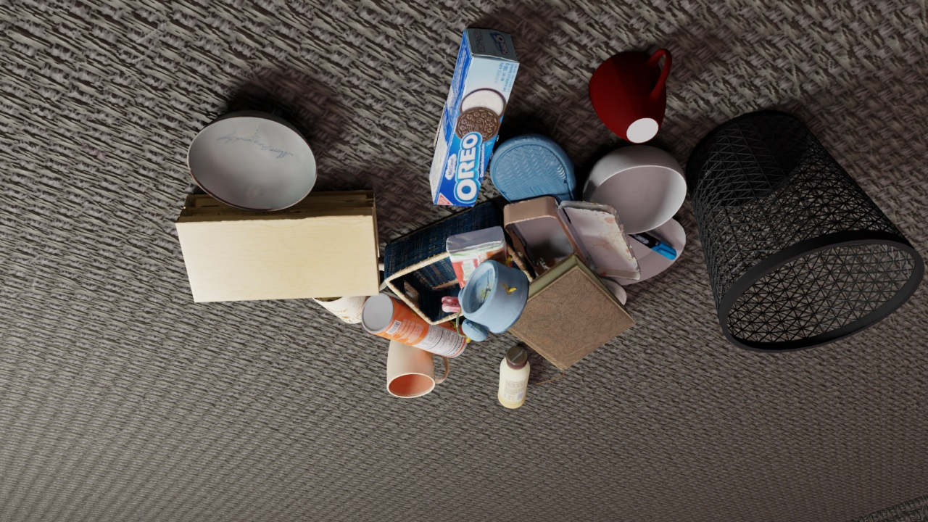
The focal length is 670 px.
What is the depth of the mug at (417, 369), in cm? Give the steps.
Opposite edges: (386, 369), (449, 369)
Physical size ~ 10.9 cm
Apparent size = 449 - 386 = 63 px
Depth = focal length * physical size / apparent size = 670 * 10.9 / 63 = 115.9 cm
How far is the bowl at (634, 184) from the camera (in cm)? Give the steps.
Opposite edges: (583, 189), (686, 189)
Physical size ~ 13.7 cm
Apparent size = 686 - 583 = 103 px
Depth = focal length * physical size / apparent size = 670 * 13.7 / 103 = 89.1 cm
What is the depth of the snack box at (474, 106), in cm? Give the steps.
Opposite edges: (495, 30), (449, 205)
Physical size ~ 21.6 cm
Apparent size = sqrt((495 - 449)**2 + (205 - 30)**2) = 181 px
Depth = focal length * physical size / apparent size = 670 * 21.6 / 181 = 80.0 cm
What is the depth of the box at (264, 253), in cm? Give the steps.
Opposite edges: (180, 249), (378, 244)
Physical size ~ 27.0 cm
Apparent size = sqrt((378 - 180)**2 + (249 - 244)**2) = 198 px
Depth = focal length * physical size / apparent size = 670 * 27.0 / 198 = 91.4 cm
